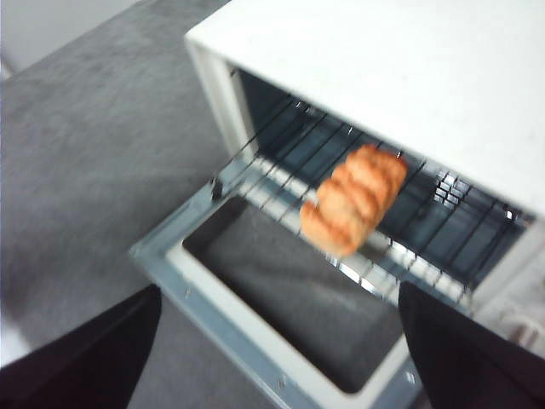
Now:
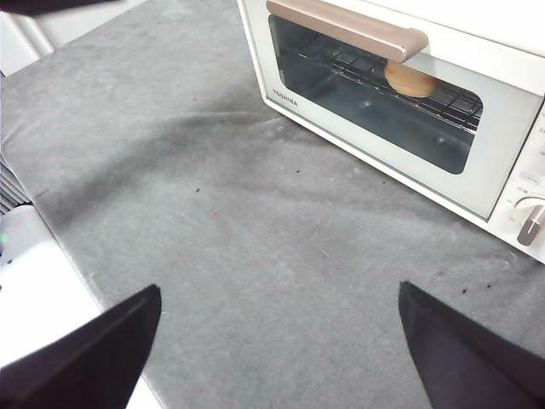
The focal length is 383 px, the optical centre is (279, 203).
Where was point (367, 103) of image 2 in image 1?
hidden
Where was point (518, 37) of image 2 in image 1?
[514, 190]
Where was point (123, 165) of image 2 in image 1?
[81, 234]
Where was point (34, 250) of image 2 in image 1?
out of view
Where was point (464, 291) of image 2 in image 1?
hidden
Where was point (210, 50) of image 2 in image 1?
[172, 91]
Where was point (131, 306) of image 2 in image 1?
on the gripper
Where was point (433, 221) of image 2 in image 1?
hidden
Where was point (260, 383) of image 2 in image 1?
out of view
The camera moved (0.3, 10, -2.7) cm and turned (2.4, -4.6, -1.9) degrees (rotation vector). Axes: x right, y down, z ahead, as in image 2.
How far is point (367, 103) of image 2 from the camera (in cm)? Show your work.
Match in image 1: hidden, so can't triangulate
Depth ~ 46.8 cm
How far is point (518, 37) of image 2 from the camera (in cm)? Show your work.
Match in image 1: (514, 190)
Lens distortion: small
Corrected for the turn = (514, 190) rotated by (-2.4, 4.6, 1.9) degrees = (559, 215)
Parallax in y = 215 - 37 = 178 px
Pixels from centre = 215 - 203 = 12 px
Depth = (focal length * move down - pixels from centre * move ahead) / parallax = (383 * 10 - 12 * (-2.7)) / 178 = (3830 - (-32.4)) / 178 = 3862.4 / 178 = 21.7 cm
